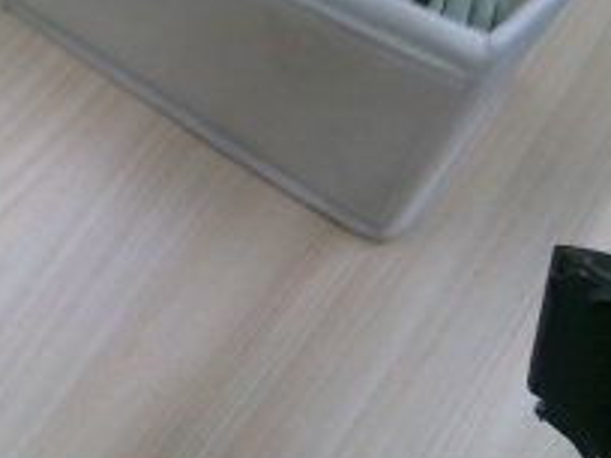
camera-to-point at (531, 145) distance ... 26.8 centimeters
depth at the point at (516, 40) ... 15.2 centimeters
closest between the point at (432, 279) and the point at (193, 19) ... the point at (193, 19)
